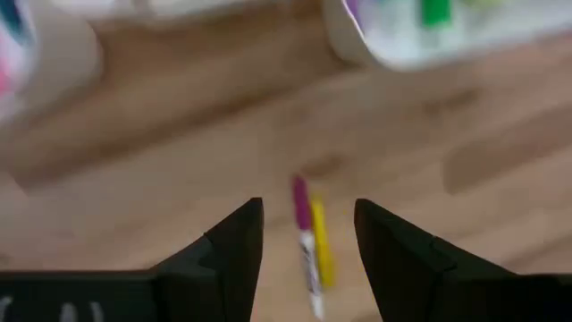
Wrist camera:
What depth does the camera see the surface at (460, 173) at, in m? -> The surface at (460, 173) sits about 0.256 m away.
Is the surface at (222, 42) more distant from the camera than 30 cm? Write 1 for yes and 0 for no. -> 0
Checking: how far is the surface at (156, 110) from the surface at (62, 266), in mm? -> Straight line: 152 mm.
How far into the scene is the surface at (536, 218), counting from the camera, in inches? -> Close to 11.0 in.
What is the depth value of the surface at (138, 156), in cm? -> The depth is 21.9 cm.
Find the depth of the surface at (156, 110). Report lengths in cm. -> 21.3 cm or so.
